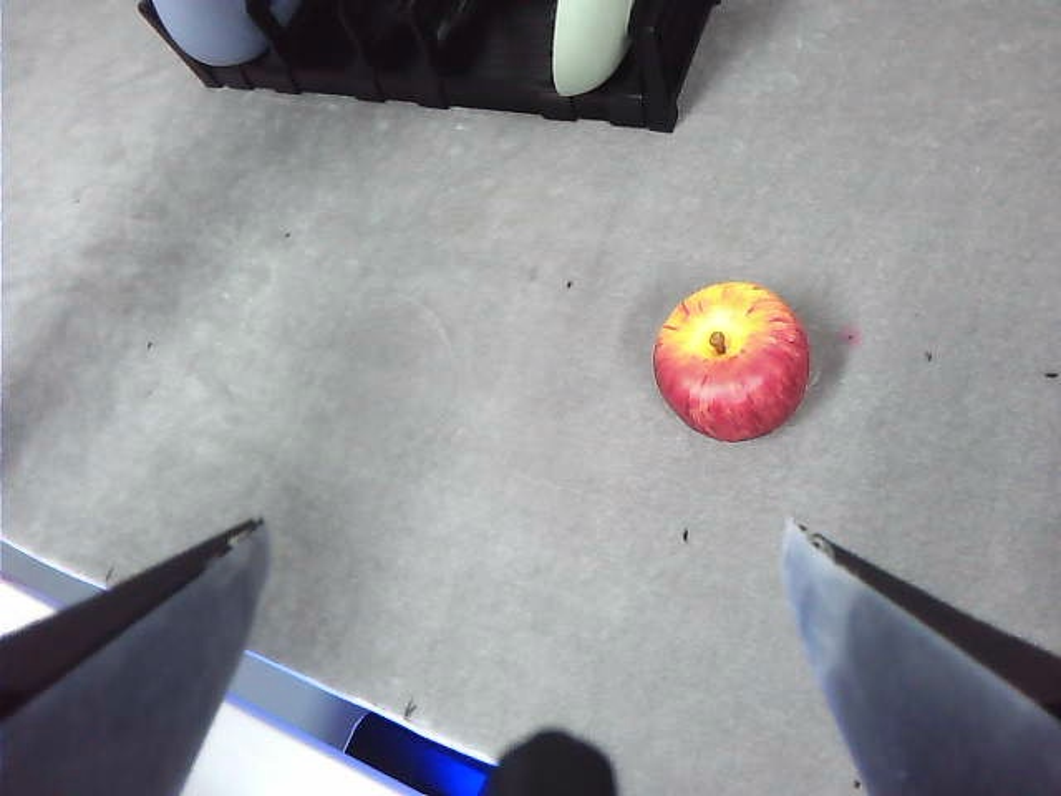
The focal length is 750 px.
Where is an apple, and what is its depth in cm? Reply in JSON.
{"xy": [731, 357], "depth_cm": 33.3}
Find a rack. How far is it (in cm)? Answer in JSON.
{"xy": [377, 50], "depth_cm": 53.4}
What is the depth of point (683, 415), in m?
0.349
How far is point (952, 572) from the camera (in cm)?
33.1
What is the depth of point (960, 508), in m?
0.341
